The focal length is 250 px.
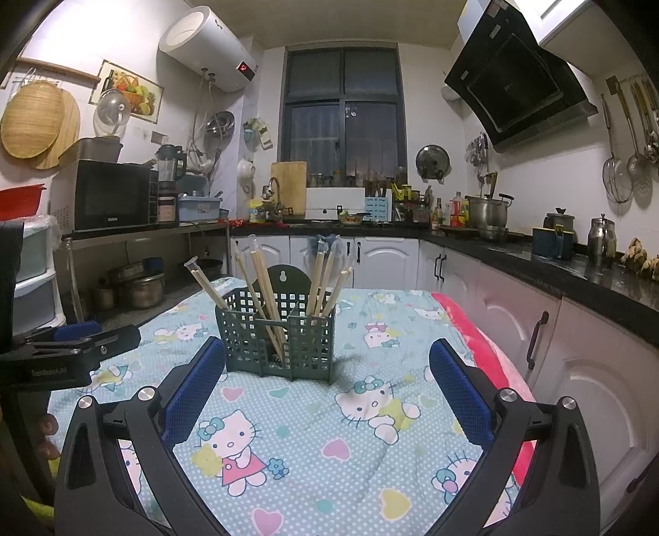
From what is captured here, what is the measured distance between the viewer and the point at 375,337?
1.629 ft

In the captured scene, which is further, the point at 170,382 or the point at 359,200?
the point at 359,200

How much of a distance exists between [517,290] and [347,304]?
44.9cm

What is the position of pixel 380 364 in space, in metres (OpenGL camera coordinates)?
(0.088, -0.156, -0.396)

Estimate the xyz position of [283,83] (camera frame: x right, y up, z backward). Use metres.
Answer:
(-0.423, 1.792, -1.911)

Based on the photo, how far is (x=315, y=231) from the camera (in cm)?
157.5

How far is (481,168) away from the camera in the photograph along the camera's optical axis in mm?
1550

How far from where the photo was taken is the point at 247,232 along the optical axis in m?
1.63

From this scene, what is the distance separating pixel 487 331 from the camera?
604 mm

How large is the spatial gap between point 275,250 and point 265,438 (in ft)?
4.78

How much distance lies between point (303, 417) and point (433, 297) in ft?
1.99

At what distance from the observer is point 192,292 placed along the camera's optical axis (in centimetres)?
124.1

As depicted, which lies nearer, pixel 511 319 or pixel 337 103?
pixel 511 319

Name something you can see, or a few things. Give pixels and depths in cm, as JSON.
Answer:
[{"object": "dark counter", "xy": [536, 260], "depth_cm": 40.1}]

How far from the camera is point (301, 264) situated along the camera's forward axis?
1.63 meters

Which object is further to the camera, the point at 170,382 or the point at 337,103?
the point at 337,103

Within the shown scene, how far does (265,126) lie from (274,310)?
2.14 metres

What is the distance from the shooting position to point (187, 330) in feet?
1.63
